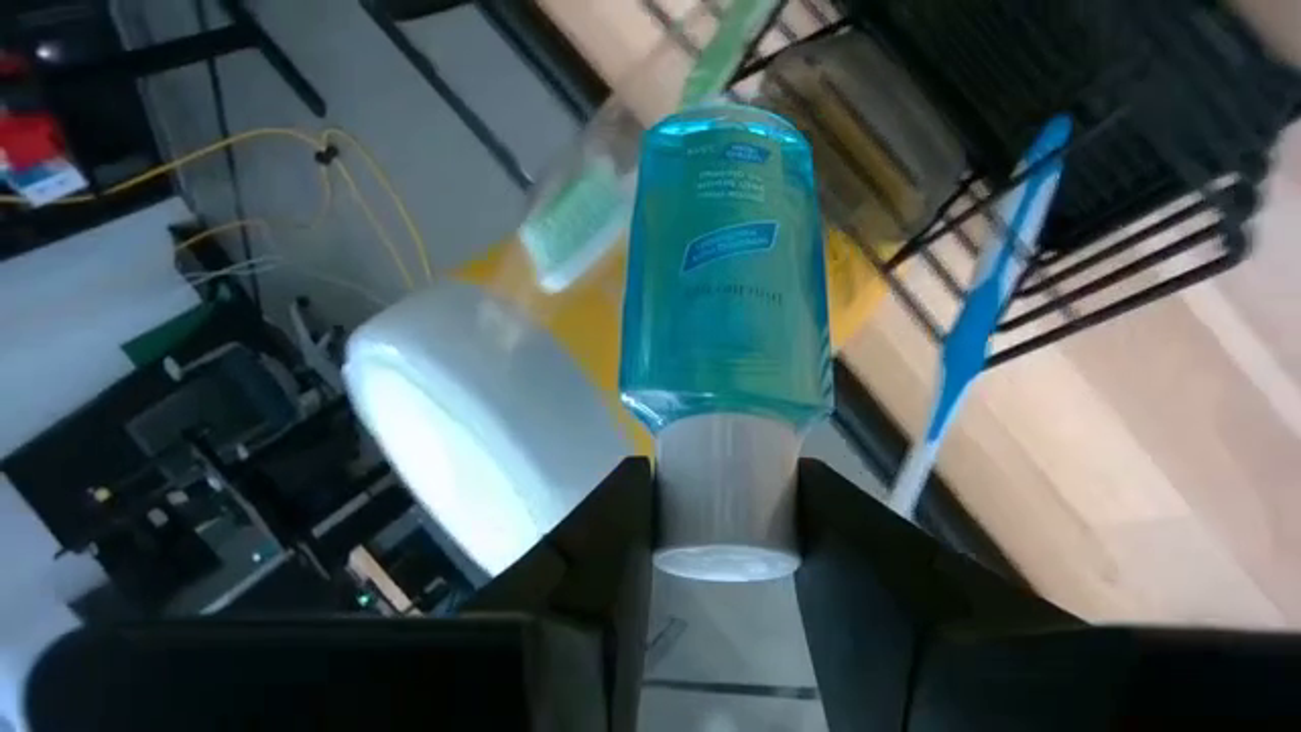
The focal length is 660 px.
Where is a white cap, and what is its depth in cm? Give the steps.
Location: (724, 454)
Endpoints: (727, 413), (727, 580)
Apparent span = 580 - 413 = 167 px
Physical span ≈ 2.4 cm
Depth = focal length * physical span / apparent span = 660 * 2.4 / 167 = 9.5 cm
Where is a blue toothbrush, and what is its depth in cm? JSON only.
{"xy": [1023, 206], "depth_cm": 20.2}
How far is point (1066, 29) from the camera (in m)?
0.20
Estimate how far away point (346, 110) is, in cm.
231.8
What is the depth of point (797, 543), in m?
0.09
